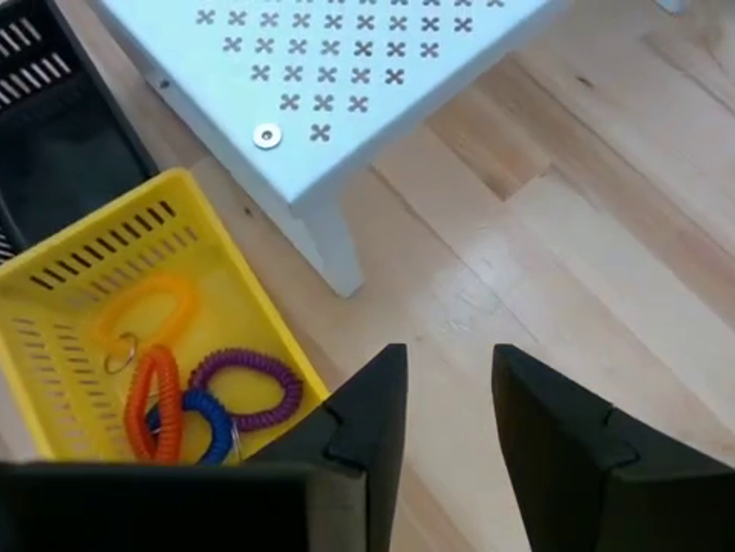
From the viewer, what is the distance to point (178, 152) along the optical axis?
1.065 ft

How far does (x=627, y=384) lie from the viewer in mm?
262

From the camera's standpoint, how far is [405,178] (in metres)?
0.308

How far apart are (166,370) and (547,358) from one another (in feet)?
0.657

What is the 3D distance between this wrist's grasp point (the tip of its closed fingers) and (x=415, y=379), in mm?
168

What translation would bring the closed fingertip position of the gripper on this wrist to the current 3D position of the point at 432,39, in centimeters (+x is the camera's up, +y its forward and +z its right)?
(10.1, 6.3, 0.4)

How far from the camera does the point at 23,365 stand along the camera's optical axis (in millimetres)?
237

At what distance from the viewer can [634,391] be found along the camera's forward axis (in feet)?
0.854

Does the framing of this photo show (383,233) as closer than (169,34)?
No

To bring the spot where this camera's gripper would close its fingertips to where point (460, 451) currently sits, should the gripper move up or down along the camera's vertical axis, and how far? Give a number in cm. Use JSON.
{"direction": "down", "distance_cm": 7.3}

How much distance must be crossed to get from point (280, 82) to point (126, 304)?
0.184 m

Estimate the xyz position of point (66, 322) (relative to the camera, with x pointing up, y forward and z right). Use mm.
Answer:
(-26, 283, -164)

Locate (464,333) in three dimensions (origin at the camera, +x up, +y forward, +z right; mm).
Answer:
(-32, 277, 55)

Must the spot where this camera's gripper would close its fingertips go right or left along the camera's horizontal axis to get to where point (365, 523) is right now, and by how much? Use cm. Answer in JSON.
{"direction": "left", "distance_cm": 1.9}

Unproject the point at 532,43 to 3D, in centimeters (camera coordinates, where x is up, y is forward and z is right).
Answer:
(15.8, 33.2, 11.2)

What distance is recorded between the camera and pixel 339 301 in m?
0.288

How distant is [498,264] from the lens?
287 mm

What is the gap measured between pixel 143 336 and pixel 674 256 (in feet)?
1.018

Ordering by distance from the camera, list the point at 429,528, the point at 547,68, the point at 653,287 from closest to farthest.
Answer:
the point at 429,528 → the point at 653,287 → the point at 547,68

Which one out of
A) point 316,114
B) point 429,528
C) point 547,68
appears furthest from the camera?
point 547,68

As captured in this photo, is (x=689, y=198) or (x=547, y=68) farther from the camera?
(x=547, y=68)

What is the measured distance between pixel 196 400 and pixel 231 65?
0.164m

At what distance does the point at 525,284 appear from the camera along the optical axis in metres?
0.282

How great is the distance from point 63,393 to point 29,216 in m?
0.129

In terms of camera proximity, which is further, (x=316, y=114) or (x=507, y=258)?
(x=507, y=258)

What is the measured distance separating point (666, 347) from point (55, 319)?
0.333m

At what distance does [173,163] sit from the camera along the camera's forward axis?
322 millimetres
